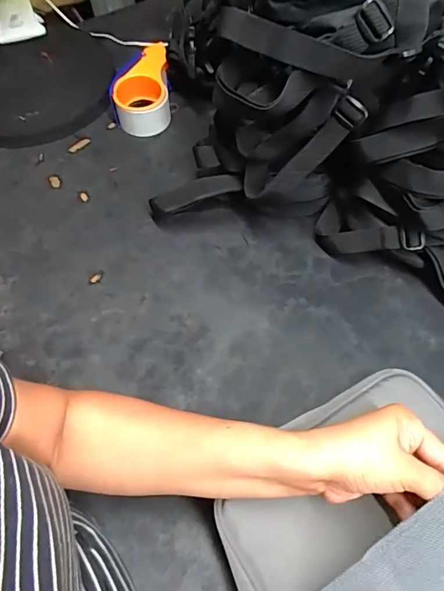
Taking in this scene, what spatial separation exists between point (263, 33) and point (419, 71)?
155mm

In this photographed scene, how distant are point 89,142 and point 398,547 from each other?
642mm

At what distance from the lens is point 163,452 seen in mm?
317

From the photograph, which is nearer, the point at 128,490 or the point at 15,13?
the point at 128,490

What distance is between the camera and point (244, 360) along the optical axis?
475mm

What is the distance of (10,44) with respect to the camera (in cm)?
77.0

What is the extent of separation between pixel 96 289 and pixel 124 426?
245mm

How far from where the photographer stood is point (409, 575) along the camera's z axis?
27.8 centimetres

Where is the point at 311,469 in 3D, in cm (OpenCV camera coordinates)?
(6.0, 11.6, 28.9)

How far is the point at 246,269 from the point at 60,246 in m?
0.247

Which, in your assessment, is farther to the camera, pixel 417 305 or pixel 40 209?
pixel 40 209

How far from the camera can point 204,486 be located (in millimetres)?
319

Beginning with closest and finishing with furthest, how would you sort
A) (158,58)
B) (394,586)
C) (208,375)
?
(394,586) → (208,375) → (158,58)

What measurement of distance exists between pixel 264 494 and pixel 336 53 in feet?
1.231

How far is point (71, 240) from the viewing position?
0.576 metres

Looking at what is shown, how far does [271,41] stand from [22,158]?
42.6 cm

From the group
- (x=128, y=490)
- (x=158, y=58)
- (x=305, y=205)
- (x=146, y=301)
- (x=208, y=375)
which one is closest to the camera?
(x=128, y=490)

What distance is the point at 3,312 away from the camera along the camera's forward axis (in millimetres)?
513

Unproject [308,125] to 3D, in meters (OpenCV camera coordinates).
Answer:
(0.094, -0.184, 0.465)

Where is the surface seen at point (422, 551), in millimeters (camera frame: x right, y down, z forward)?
(130, 166, 279)

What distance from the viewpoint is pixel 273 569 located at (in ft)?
1.042

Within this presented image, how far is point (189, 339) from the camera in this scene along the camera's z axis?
0.493 metres

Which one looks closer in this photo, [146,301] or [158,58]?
[146,301]
